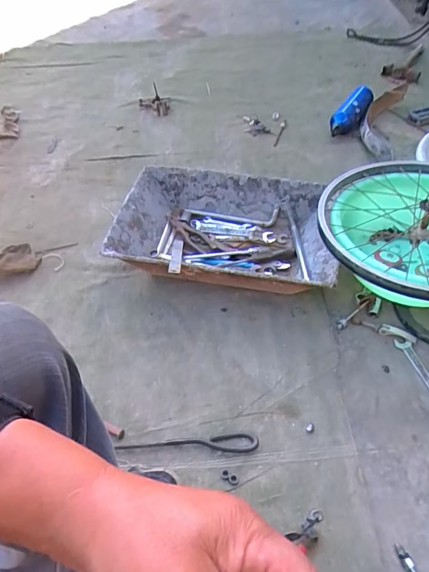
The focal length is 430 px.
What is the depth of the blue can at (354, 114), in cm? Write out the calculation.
Opposite edges: (371, 90), (331, 136)
Real span ~ 17.1 cm
Apparent span = sqrt((371 - 331)**2 + (136 - 90)**2) = 61 px
Distance = focal length * real span / apparent span = 430 * 17.1 / 61 = 120.5 cm
